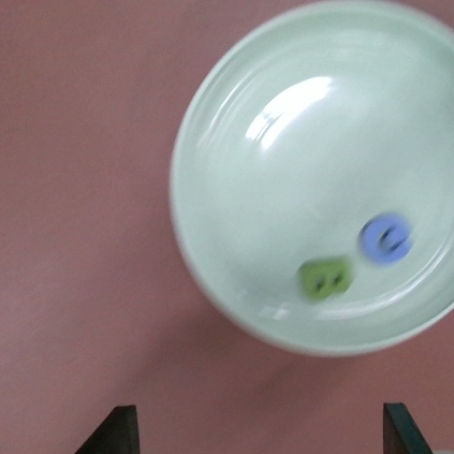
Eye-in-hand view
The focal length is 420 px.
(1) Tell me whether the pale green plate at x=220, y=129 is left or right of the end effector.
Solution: Left.
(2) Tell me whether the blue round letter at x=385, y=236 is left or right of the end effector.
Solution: Right.
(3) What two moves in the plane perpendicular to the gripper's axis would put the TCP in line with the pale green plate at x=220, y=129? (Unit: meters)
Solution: Left by 0.027 meters and up by 0.125 meters.
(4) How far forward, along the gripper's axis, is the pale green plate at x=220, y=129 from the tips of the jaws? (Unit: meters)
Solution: Roughly 0.093 meters.
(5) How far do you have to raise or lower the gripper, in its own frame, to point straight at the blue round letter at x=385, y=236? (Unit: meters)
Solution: Up by 0.062 meters.
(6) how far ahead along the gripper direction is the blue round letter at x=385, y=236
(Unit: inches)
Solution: Roughly 4.1 inches.
